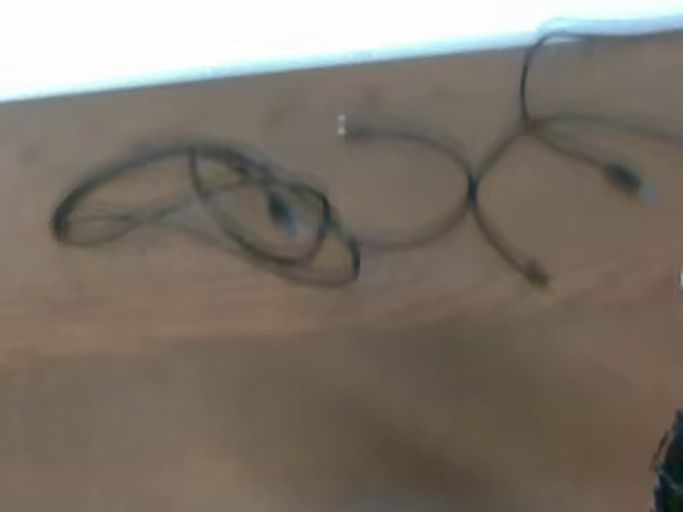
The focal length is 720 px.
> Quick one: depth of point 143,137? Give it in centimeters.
67.3 centimeters
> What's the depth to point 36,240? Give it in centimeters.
57.9 centimeters
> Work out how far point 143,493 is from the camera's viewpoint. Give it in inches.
16.8 inches
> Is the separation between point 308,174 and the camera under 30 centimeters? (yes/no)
no
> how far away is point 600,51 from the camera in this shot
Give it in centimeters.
75.2 centimeters
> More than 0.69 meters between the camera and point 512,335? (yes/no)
no
